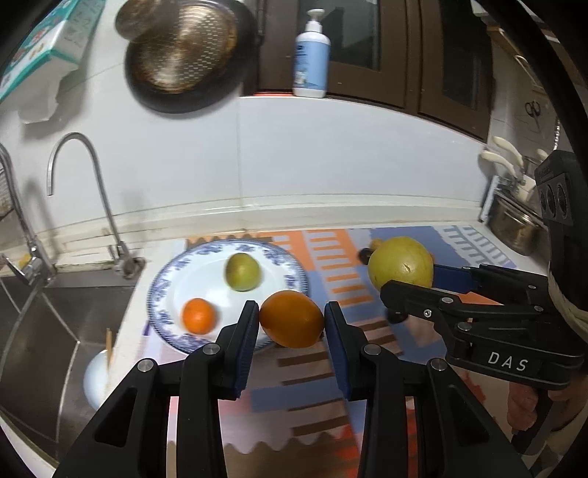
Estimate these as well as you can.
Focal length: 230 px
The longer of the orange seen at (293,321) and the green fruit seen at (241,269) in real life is the green fruit.
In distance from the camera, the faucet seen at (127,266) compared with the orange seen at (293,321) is farther.
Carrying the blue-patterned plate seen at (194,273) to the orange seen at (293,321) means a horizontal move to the right in the frame.
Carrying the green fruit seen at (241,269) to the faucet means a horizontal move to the left in the frame.
